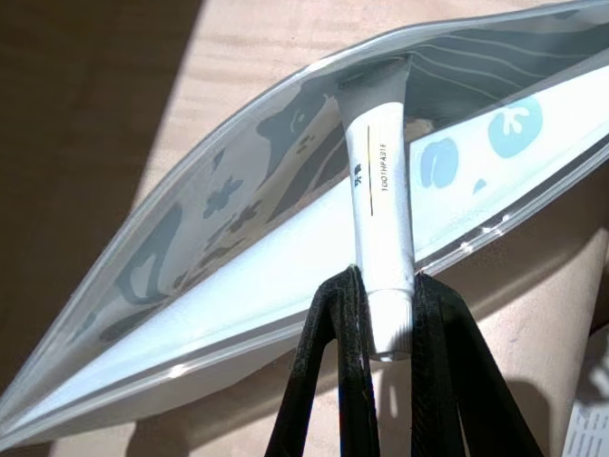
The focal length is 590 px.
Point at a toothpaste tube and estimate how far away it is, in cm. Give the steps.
Location: (379, 203)
Endpoints: (352, 211), (410, 209)
Size in the image = sqrt((410 - 352)^2 + (211 - 209)^2) = 58 px
Physical size: about 1.2 cm
Depth = focal length * physical size / size in the image = 590 * 1.2 / 58 = 12.2 cm
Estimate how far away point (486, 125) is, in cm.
13.7
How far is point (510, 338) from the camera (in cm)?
24.1
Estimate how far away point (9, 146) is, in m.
0.303
